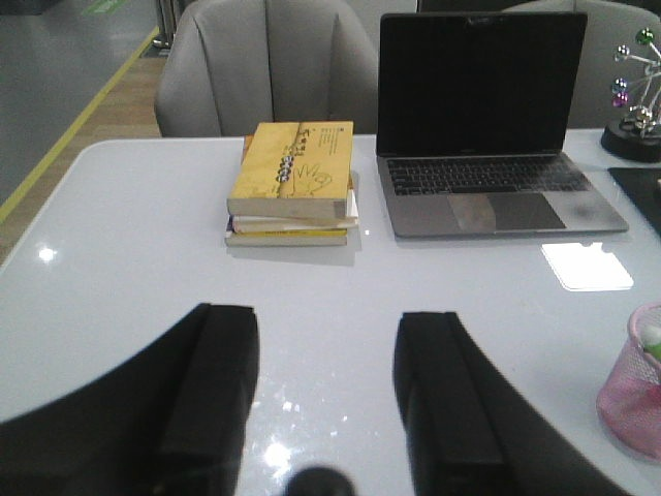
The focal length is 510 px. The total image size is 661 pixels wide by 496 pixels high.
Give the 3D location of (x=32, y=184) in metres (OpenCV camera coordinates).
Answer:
(-1.272, -0.173, 2.176)

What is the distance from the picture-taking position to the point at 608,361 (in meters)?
0.496

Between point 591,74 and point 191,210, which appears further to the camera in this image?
point 591,74

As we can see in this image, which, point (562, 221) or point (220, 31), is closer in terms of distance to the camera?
point (562, 221)

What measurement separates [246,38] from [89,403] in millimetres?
1078

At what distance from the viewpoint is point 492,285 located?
58.0cm

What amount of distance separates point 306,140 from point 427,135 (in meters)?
0.200

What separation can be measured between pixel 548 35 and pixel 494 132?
154 mm

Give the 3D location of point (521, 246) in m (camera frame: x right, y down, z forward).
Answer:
(0.237, 0.027, 0.637)

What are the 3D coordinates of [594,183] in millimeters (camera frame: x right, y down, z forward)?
(393, -62, 762)

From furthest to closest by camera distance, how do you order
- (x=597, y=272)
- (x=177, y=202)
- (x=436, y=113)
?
1. (x=436, y=113)
2. (x=177, y=202)
3. (x=597, y=272)

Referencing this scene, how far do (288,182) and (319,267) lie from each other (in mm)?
114

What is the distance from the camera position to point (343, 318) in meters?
0.538

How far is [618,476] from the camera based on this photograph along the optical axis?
40.4 centimetres

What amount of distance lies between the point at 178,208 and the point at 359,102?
504mm

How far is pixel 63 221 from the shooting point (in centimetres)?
67.4

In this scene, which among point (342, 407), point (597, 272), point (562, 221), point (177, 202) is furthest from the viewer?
point (177, 202)

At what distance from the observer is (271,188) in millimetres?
624

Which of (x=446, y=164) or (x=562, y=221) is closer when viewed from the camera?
(x=562, y=221)

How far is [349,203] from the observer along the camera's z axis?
644 mm

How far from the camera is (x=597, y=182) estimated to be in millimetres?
765

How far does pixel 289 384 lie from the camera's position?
18.51 inches

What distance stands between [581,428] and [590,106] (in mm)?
787
